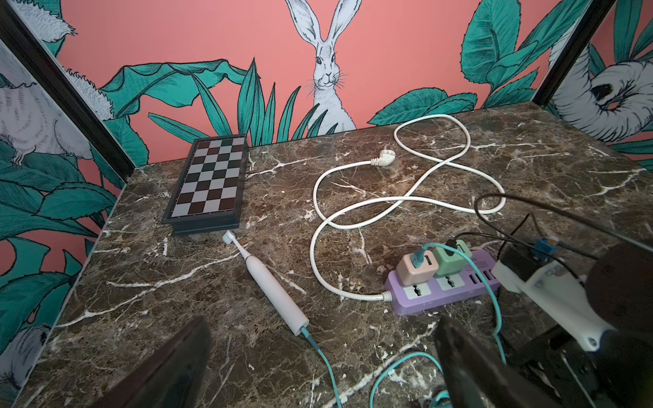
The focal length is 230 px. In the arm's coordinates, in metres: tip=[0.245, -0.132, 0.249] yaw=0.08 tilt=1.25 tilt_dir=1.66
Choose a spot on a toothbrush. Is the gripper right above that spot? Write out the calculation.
Toothbrush: pixel (291, 313)
Where the gripper would land: (327, 398)
Gap right in the picture ≈ -0.046 m
Gap up in the picture ≈ 0.081 m
Picture right, in the arm's axes = (cos(yaw), sin(yaw)) = (cos(0.08), sin(0.08)) = (0.997, 0.080)
Picture up, in the arm's axes = (-sin(yaw), cos(yaw)) = (-0.080, 0.997)
Move = gap right × picture right + gap up × picture up = -0.046 × (0.997, 0.080) + 0.081 × (-0.080, 0.997) = (-0.052, 0.077) m
New position = tip + move = (0.245, -0.132) + (-0.052, 0.077) = (0.193, -0.055) m
Length of the move = √((-0.052)² + 0.077²) = 0.093 m
Lined up (within 0.02 m)? 0.093 ≥ 0.02, so no
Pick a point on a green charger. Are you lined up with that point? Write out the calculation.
Green charger: pixel (452, 262)
Where the gripper would land: (327, 398)
Gap right in the picture ≈ 0.163 m
Gap up in the picture ≈ 0.116 m
Picture right, in the arm's axes = (cos(yaw), sin(yaw)) = (cos(0.08), sin(0.08)) = (0.997, 0.080)
Picture up, in the arm's axes = (-sin(yaw), cos(yaw)) = (-0.080, 0.997)
Move = gap right × picture right + gap up × picture up = 0.163 × (0.997, 0.080) + 0.116 × (-0.080, 0.997) = (0.153, 0.129) m
New position = tip + move = (0.245, -0.132) + (0.153, 0.129) = (0.398, -0.003) m
Length of the move = √(0.153² + 0.129²) = 0.200 m
Lined up (within 0.02 m)? 0.200 ≥ 0.02, so no
